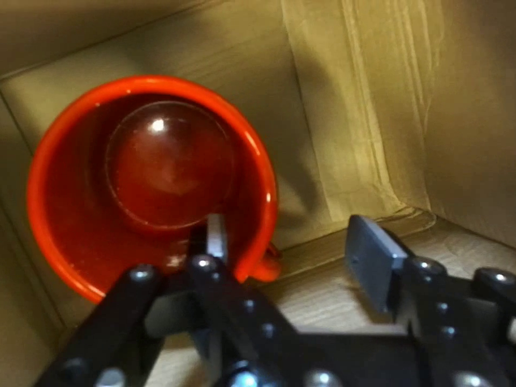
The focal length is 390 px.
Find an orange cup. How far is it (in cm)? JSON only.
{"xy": [112, 221], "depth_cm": 21.9}
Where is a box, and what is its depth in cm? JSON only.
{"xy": [391, 92], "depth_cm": 19.9}
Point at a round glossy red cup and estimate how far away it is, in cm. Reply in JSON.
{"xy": [92, 243], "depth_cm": 18.8}
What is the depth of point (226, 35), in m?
0.218
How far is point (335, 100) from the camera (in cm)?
23.0
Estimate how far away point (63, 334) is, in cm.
25.3
